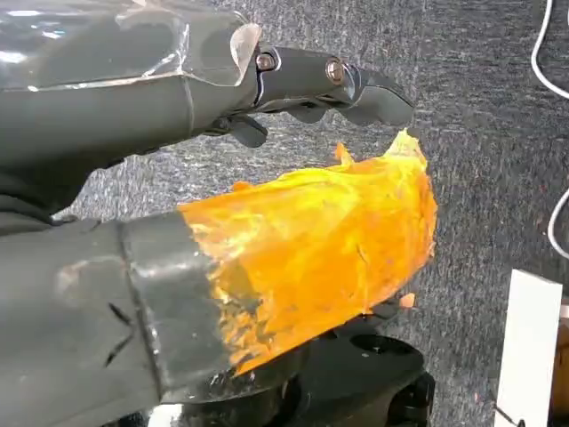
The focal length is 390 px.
> Any idea how far pixel x=254, y=177 is from pixel x=504, y=385 in centimetres?
52.0 centimetres
> Check the photo: how much farther is pixel x=254, y=177 than pixel x=477, y=184 in centimetres?
11.6 centimetres
> distance pixel x=541, y=30 and pixel x=535, y=200
Measure in centimetres.
27.0 centimetres
